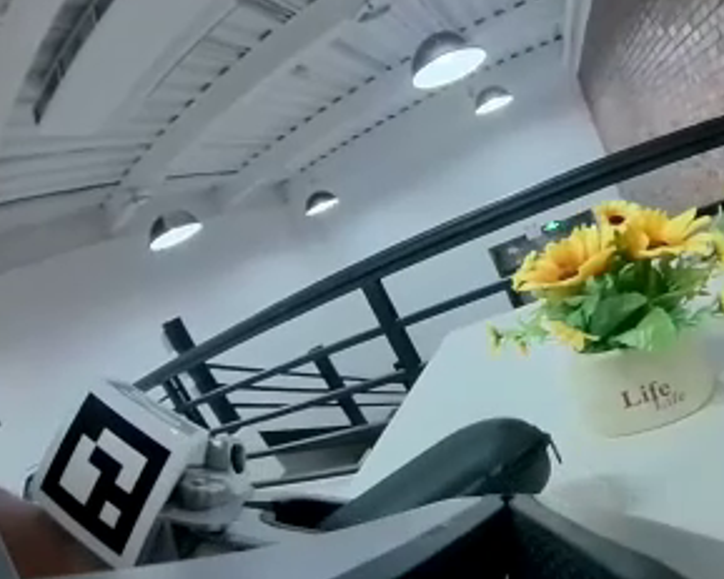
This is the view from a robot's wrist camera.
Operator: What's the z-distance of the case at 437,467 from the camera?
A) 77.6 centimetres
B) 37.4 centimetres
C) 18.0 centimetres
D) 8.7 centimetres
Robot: C)
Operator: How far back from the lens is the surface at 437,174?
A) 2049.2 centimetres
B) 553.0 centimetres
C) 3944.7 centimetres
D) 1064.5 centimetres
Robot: B)
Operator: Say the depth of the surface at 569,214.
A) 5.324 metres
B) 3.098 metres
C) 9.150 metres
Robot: A)
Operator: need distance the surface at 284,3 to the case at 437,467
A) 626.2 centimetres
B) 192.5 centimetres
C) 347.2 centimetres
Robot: C)
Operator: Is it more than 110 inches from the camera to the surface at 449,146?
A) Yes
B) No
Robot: A)
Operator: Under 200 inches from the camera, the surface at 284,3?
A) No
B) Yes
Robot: B)
